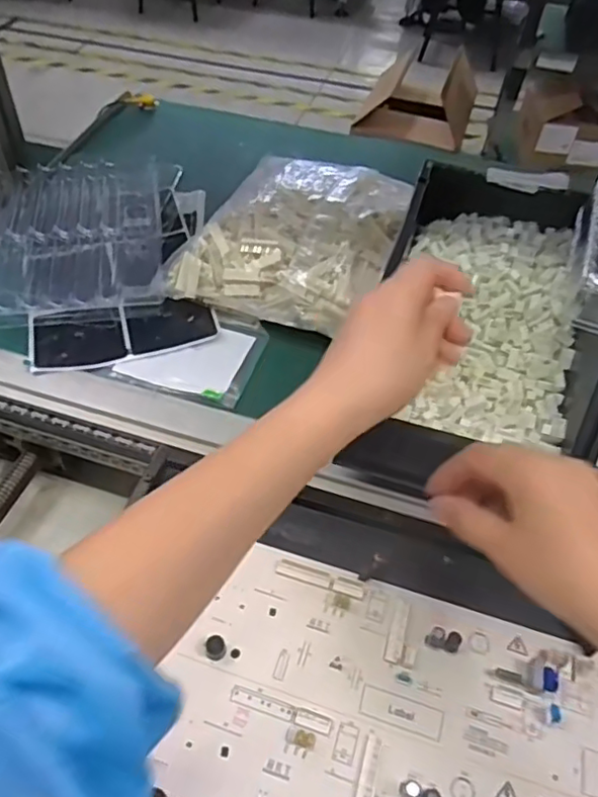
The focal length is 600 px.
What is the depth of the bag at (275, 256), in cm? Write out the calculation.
Endpoints: (198, 231), (381, 279)
Real size ≈ 17.7 cm
Apparent size = √((381 − 198)² + (279 − 231)²) = 189 px
Depth = focal length × real size ÷ apparent size = 600 × 17.7 ÷ 189 = 56.2 cm
